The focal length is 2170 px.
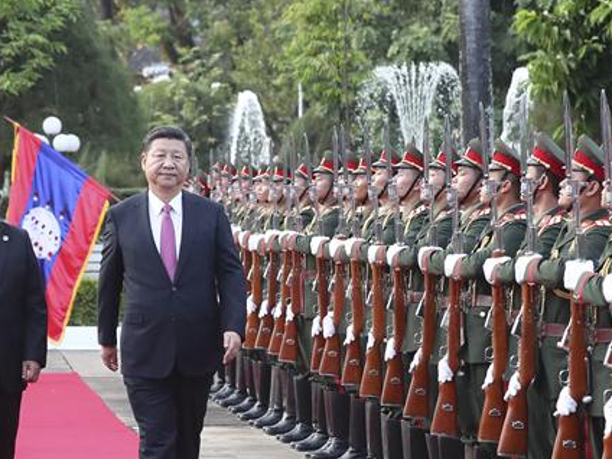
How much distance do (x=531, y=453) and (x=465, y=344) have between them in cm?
115

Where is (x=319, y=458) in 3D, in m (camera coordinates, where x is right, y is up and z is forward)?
(0.08, -1.37, 13.02)

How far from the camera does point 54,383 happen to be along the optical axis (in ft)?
61.2

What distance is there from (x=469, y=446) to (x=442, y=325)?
2.06 feet

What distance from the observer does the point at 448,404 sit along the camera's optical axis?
9.52 meters

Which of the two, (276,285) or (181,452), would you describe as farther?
(276,285)

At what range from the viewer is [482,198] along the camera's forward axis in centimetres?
971

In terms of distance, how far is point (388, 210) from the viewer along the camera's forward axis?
11838 mm

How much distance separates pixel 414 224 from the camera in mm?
11081

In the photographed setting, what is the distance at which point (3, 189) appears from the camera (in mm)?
33786

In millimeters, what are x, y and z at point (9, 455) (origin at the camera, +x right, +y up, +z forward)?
(-1247, -950, 9091)

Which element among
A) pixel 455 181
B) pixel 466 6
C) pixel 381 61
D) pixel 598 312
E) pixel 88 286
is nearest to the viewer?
pixel 598 312

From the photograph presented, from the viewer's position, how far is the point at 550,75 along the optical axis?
1717 centimetres

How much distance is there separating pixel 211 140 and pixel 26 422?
3392 centimetres

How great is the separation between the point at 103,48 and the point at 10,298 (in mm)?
22746

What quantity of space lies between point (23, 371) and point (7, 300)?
11.9 inches

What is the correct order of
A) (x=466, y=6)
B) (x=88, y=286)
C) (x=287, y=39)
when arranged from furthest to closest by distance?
(x=287, y=39), (x=88, y=286), (x=466, y=6)

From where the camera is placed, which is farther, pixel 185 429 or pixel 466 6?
pixel 466 6

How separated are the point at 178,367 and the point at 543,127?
1670 cm

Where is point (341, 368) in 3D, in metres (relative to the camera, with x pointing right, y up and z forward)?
(0.20, -0.80, 12.54)

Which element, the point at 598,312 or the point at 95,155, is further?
the point at 95,155

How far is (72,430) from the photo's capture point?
14.3 meters

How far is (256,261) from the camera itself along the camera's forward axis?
1562 centimetres
